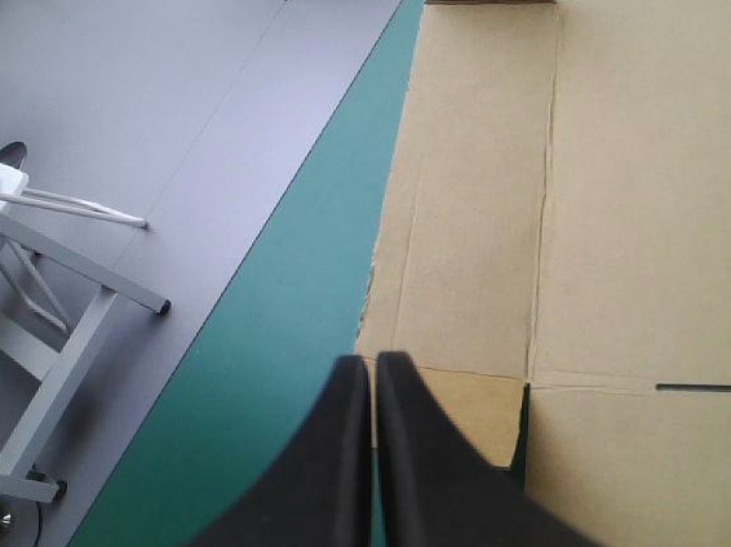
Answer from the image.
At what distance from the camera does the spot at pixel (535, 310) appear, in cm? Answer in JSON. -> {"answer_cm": 35.8}
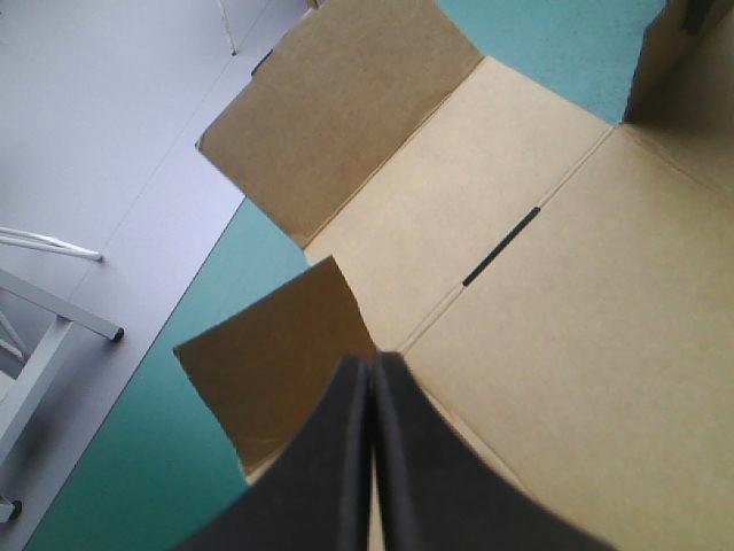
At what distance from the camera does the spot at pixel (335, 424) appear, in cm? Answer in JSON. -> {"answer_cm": 8.8}
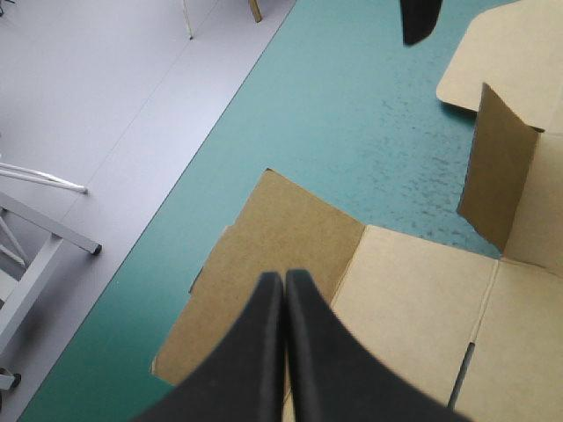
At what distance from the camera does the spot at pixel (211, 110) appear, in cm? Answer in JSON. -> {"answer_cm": 202.9}
